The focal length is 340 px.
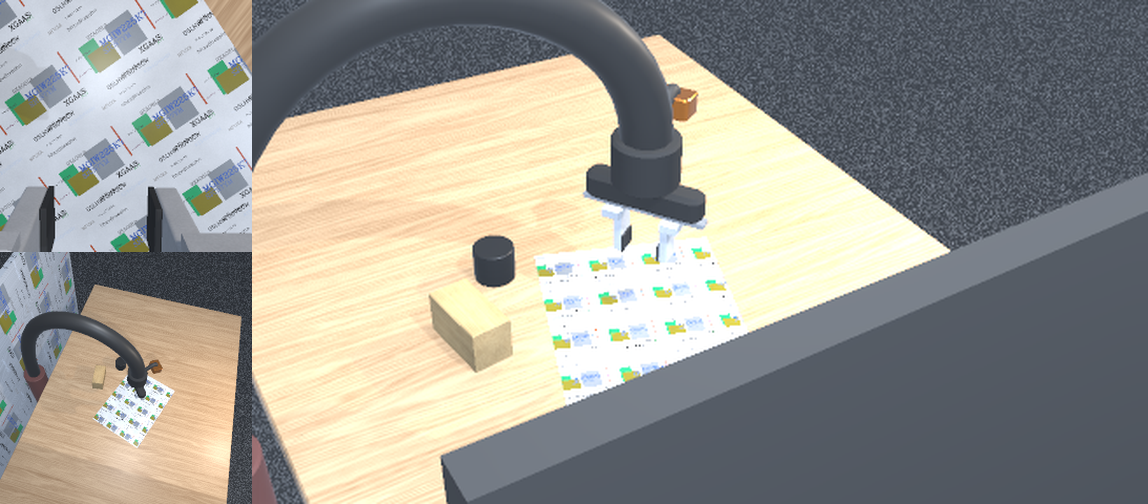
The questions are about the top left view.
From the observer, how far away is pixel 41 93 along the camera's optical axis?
227 millimetres

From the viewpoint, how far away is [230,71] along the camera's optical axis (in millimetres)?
232

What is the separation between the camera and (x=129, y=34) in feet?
0.730

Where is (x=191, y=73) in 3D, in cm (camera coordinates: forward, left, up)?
(23.1, -4.4, 3.6)

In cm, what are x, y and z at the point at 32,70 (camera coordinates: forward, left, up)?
(22.3, 6.4, 3.8)

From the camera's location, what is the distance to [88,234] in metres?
0.249

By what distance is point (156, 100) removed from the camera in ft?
0.764

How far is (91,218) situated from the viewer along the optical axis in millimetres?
247

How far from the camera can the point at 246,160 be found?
24.5 cm

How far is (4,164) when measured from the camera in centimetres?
23.5

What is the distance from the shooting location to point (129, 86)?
9.04 inches
